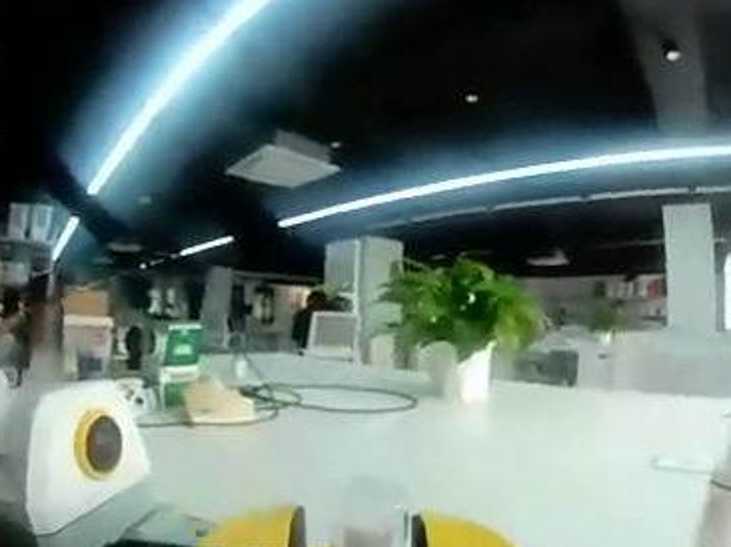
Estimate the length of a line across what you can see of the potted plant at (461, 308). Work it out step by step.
True size ≈ 24.9 cm
Edges: (421, 357), (493, 271)
Size in the image = √((493 - 421)² + (357 - 271)²) = 112 px
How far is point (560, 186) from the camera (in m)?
4.25
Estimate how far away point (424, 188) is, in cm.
432.8
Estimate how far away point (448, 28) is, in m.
2.17
